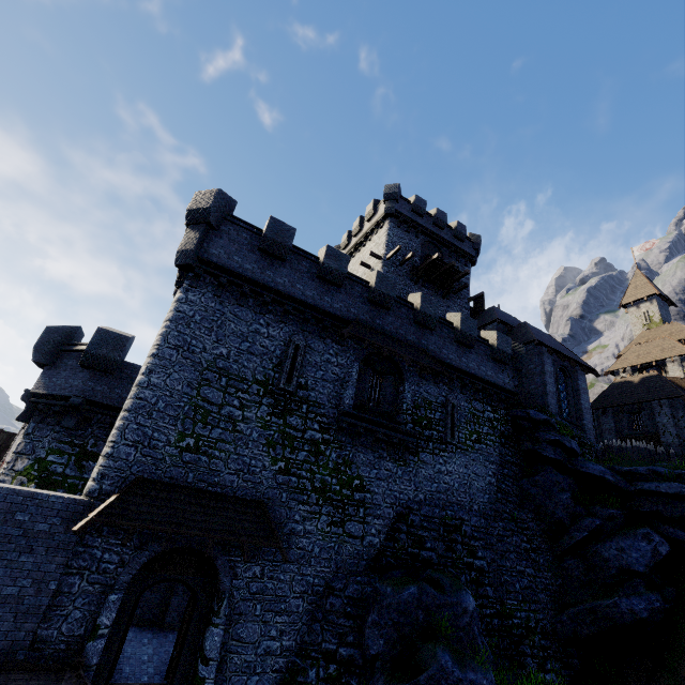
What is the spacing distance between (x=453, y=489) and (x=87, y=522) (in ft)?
48.8

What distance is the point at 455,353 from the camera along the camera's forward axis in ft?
64.6

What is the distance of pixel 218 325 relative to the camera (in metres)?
14.1

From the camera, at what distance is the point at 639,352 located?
35.0 meters

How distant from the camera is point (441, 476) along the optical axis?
667 inches

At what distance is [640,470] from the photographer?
63.7 feet

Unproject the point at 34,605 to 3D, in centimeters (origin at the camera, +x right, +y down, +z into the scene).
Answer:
(-823, 703, 916)

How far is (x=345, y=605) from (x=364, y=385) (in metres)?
8.74

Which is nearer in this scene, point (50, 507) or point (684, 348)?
point (50, 507)

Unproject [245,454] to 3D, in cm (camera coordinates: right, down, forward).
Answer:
(-367, 424, 1299)

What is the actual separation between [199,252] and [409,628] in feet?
52.2

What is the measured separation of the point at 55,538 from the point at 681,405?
37.1 meters

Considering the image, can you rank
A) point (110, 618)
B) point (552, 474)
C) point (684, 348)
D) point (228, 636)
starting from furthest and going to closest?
1. point (684, 348)
2. point (552, 474)
3. point (228, 636)
4. point (110, 618)

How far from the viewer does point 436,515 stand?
51.4 feet

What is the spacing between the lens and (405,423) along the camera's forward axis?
16719 millimetres

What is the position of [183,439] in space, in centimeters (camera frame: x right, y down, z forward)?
(-565, 344, 1217)

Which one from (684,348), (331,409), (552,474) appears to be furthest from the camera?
(684,348)

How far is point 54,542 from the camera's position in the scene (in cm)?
972

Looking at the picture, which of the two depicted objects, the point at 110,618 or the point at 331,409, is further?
the point at 331,409

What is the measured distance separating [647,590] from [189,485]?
67.8 ft

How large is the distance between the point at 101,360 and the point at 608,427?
1437 inches

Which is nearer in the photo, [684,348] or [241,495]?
[241,495]

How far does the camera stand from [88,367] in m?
15.1
